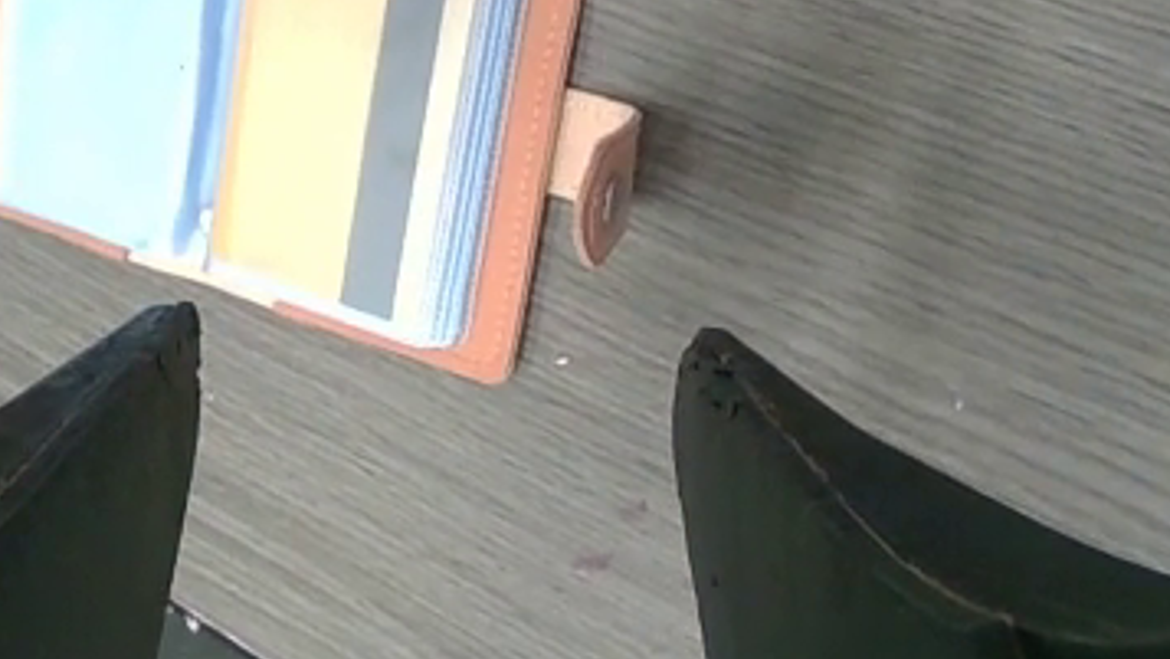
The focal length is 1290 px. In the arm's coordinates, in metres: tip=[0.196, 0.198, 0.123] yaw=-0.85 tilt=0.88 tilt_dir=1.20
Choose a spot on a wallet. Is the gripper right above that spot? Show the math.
Wallet: at (263, 54)
Spot straight below the gripper: (714, 228)
Gap right in the picture ≈ -0.096 m
Gap up in the picture ≈ 0.031 m
Picture right, in the arm's axes = (cos(yaw), sin(yaw)) = (cos(-0.85), sin(-0.85)) = (0.660, -0.751)
Picture up, in the arm's axes = (-sin(yaw), cos(yaw)) = (0.751, 0.660)
Move = gap right × picture right + gap up × picture up = -0.096 × (0.660, -0.751) + 0.031 × (0.751, 0.660) = (-0.040, 0.093) m
Goal = tip + move = (0.196, 0.198) + (-0.040, 0.093) = (0.156, 0.291) m
Distance to move = √((-0.040)² + 0.093²) = 0.101 m
Lined up (within 0.02 m)? 0.101 ≥ 0.02, so no
